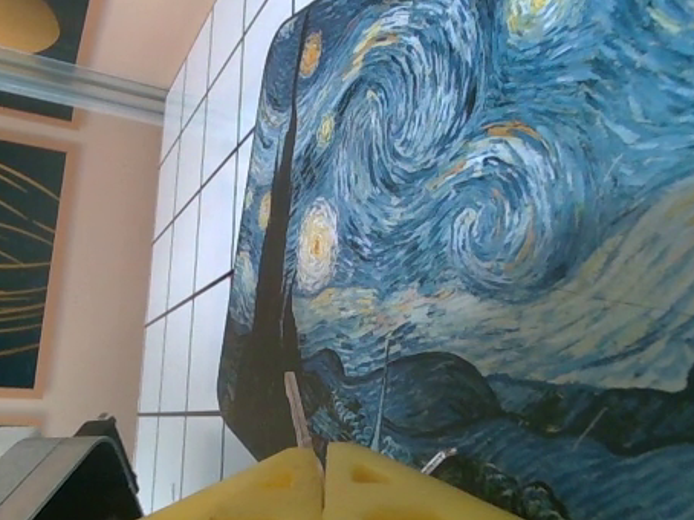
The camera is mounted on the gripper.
the surface at (303,308) depth - 146 mm
distance camera to the surface at (301,147) - 161 mm
the surface at (127,80) compared to the surface at (670,453), nearer - the surface at (670,453)
estimated depth of the surface at (603,277) - 74 mm
the surface at (603,277) to the surface at (168,473) dist - 521 mm
the surface at (168,473) z distance from camera - 522 mm
